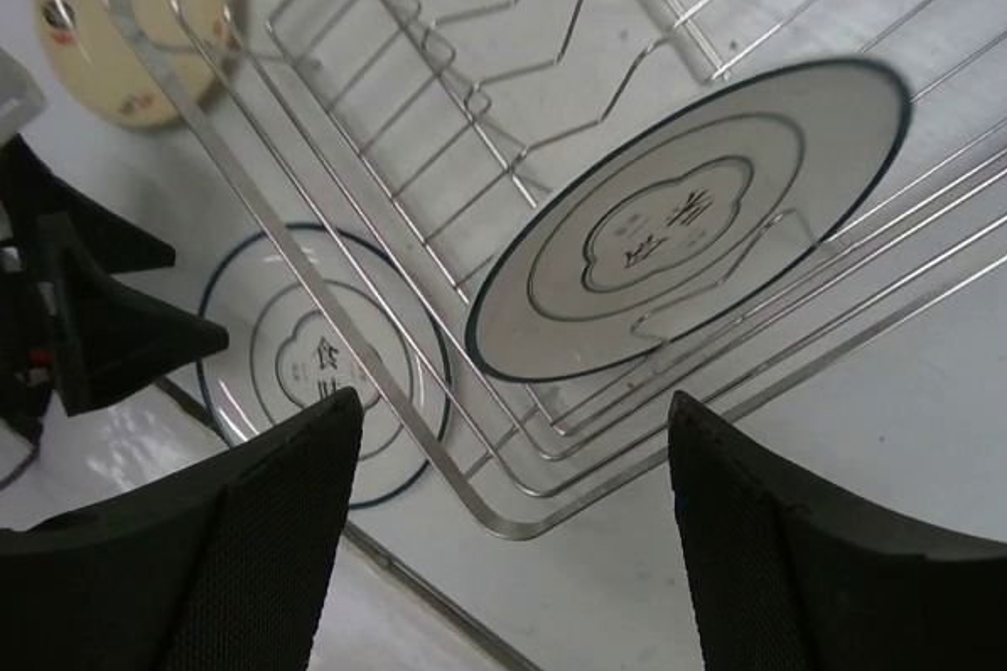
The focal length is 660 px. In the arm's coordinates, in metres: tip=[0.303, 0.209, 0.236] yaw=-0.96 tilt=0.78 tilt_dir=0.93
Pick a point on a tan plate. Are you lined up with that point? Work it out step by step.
Tan plate: at (95, 64)
Spot straight below the gripper: (635, 315)
Offset right in the picture ≈ -0.354 m
Offset up in the picture ≈ 0.142 m
Picture right, in the arm's axes = (cos(yaw), sin(yaw)) = (cos(-0.96), sin(-0.96)) = (0.574, -0.819)
Picture up, in the arm's axes = (-sin(yaw), cos(yaw)) = (0.819, 0.574)
Move = offset right × picture right + offset up × picture up = -0.354 × (0.574, -0.819) + 0.142 × (0.819, 0.574) = (-0.087, 0.371) m
New position = tip + move = (0.303, 0.209) + (-0.087, 0.371) = (0.216, 0.580) m
Distance to move = √((-0.087)² + 0.371²) = 0.381 m
Lined up (within 0.02 m)? 0.381 ≥ 0.02, so no
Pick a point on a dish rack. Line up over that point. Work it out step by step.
Dish rack: at (425, 73)
Spot straight below the gripper: (635, 315)
Offset right in the picture ≈ -0.126 m
Offset up in the picture ≈ 0.125 m
Picture right, in the arm's axes = (cos(yaw), sin(yaw)) = (cos(-0.96), sin(-0.96)) = (0.574, -0.819)
Picture up, in the arm's axes = (-sin(yaw), cos(yaw)) = (0.819, 0.574)
Move = offset right × picture right + offset up × picture up = -0.126 × (0.574, -0.819) + 0.125 × (0.819, 0.574) = (0.030, 0.175) m
New position = tip + move = (0.303, 0.209) + (0.030, 0.175) = (0.333, 0.384) m
Distance to move = √(0.030² + 0.175²) = 0.178 m
Lined up before moving (within 0.02 m)? 0.178 ≥ 0.02, so no
